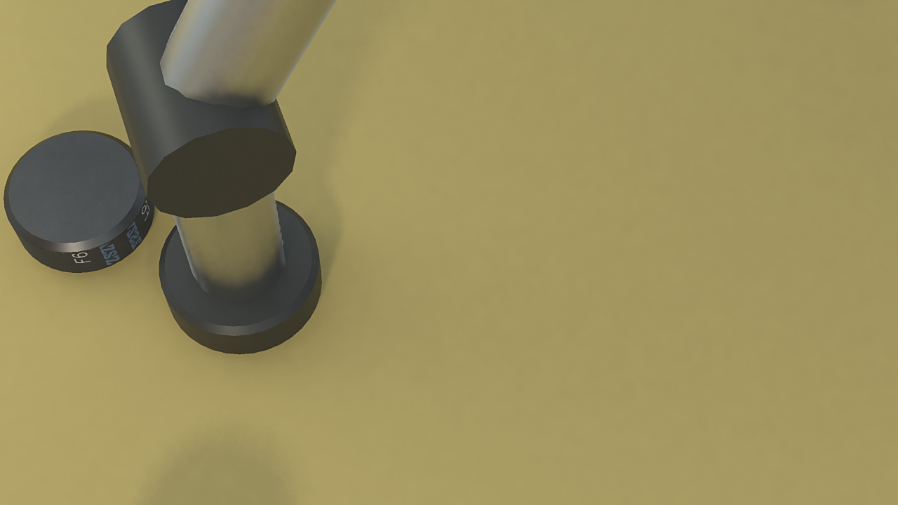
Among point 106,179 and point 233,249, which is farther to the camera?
point 106,179

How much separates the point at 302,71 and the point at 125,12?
131 millimetres

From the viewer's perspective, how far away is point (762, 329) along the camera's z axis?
768mm

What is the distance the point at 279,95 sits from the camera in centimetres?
83.6

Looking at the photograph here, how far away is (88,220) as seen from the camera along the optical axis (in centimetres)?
74.9

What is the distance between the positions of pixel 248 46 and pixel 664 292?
0.344 metres

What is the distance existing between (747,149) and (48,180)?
44.1cm

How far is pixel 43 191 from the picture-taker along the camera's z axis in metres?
0.757

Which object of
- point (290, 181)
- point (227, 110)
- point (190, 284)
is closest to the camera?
point (227, 110)

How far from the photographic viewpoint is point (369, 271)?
778 mm

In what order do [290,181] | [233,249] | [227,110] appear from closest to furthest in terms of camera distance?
1. [227,110]
2. [233,249]
3. [290,181]

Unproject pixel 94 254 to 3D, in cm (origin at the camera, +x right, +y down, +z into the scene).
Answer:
(-21.0, 0.1, 75.2)

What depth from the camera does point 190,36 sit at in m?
0.546

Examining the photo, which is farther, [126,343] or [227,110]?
[126,343]

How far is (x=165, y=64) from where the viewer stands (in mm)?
568

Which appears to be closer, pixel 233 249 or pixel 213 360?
pixel 233 249

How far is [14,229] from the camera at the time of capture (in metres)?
0.749

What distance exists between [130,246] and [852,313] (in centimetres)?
44.1

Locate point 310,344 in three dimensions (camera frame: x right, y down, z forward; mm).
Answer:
(-82, 55, 754)

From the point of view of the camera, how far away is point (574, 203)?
2.641ft

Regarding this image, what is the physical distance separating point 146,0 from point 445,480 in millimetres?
395

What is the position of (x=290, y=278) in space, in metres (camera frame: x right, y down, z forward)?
(-0.092, 0.015, 0.735)

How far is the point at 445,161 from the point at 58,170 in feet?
0.783
